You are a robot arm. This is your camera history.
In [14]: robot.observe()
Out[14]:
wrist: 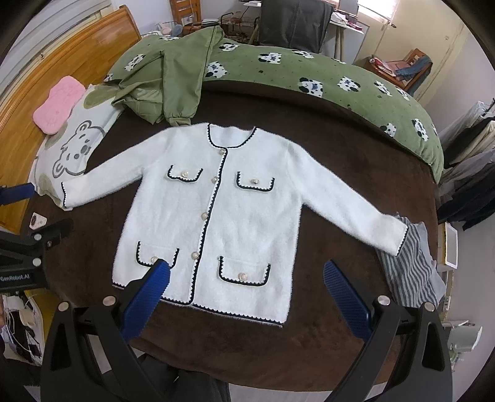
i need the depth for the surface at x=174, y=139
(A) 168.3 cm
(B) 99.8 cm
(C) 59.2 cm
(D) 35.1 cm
(C)
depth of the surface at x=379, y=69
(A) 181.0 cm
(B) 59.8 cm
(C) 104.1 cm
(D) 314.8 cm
(C)
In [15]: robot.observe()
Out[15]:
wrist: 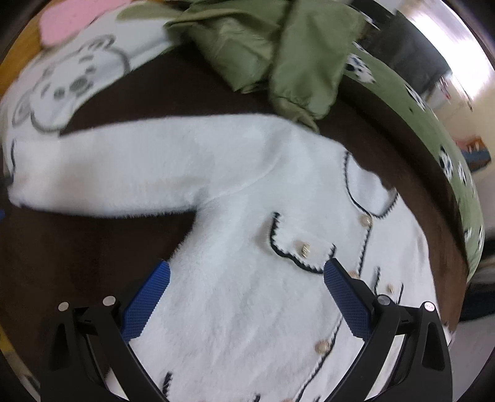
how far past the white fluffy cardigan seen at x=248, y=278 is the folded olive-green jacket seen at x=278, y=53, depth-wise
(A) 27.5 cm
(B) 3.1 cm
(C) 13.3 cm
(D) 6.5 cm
(D)
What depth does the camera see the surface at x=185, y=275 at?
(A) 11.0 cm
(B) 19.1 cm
(B)
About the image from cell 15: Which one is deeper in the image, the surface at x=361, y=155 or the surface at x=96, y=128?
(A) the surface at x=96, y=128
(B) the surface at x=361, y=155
(B)
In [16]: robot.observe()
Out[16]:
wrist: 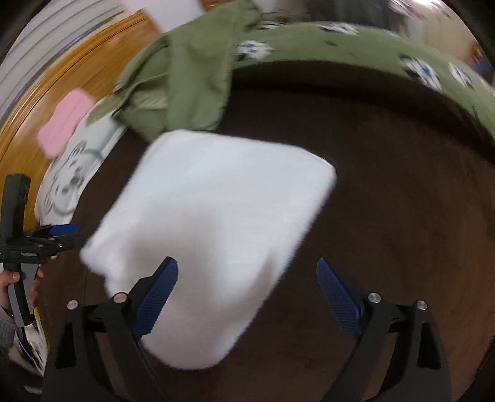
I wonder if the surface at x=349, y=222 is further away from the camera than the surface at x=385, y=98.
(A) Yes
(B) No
(B)
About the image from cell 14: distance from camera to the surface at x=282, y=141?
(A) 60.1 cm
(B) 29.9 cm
(A)
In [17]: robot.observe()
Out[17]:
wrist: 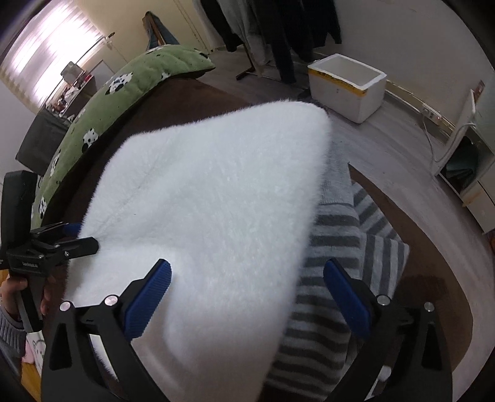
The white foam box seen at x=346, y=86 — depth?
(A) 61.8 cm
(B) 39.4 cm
(A)
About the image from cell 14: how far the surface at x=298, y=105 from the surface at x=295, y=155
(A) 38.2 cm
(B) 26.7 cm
(B)
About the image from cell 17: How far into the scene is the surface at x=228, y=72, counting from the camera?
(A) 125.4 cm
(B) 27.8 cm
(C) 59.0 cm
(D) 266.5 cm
(A)
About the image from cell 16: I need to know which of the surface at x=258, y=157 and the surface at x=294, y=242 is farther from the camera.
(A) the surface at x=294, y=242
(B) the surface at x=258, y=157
(B)
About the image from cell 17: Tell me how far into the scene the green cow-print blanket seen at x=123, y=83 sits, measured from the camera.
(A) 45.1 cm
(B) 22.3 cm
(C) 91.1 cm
(A)
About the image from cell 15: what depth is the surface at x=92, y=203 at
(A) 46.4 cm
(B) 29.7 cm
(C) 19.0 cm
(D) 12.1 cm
(C)
